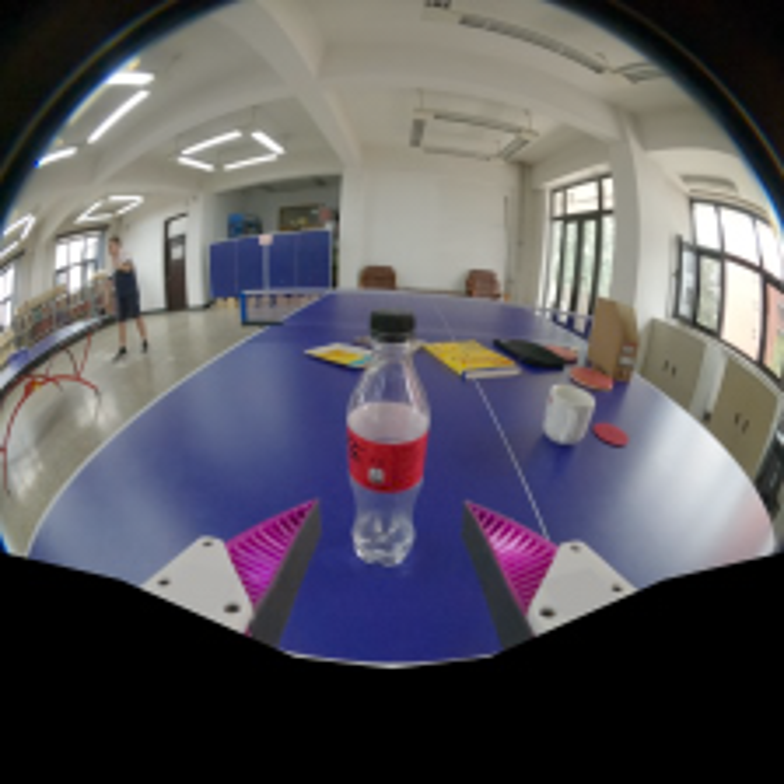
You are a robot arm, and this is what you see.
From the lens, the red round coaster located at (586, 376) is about 81.2 cm away.
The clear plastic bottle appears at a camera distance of 20.0 cm.
